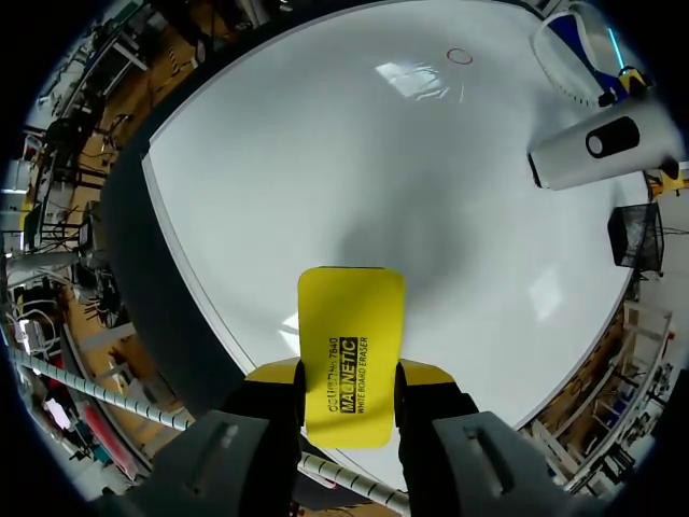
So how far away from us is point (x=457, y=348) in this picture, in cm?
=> 17.4 cm
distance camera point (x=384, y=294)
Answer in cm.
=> 9.5 cm
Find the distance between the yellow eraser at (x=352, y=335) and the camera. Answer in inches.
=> 3.7 in
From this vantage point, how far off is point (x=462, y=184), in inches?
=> 6.5 in
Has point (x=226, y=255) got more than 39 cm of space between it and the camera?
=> no
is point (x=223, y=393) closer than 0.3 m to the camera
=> yes
